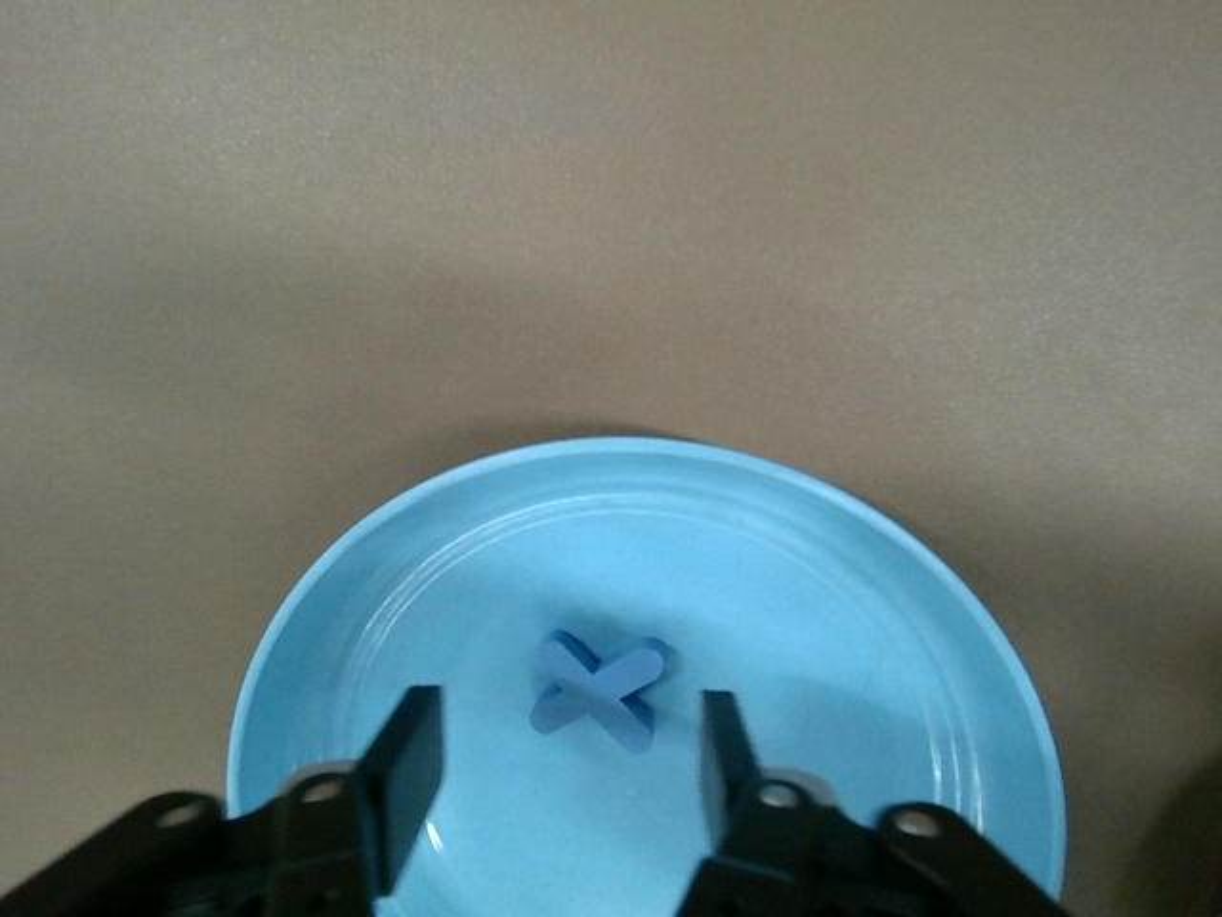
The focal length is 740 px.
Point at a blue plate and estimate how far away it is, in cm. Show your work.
Position in the image: (875, 679)
Endpoints: (247, 678), (1026, 678)
Size in pixels = 1026 − 247 = 779 px
Actual size ≈ 17.4 cm
Distance = focal length × actual size ÷ size in pixels = 740 × 17.4 ÷ 779 = 16.5 cm
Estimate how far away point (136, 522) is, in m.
0.198
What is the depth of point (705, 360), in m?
0.177
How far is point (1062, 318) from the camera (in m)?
0.169
